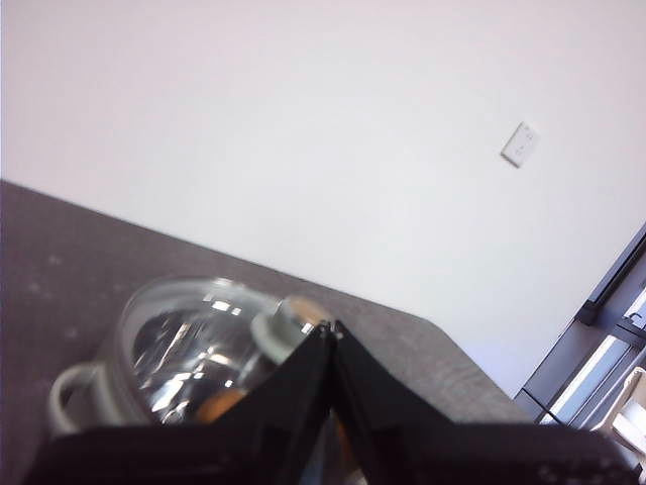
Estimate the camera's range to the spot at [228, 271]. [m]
around 0.84 m

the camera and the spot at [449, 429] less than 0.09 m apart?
yes

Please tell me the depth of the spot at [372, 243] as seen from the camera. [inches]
around 42 in

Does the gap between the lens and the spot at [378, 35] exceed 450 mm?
yes

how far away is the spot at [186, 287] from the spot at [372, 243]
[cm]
around 72 cm

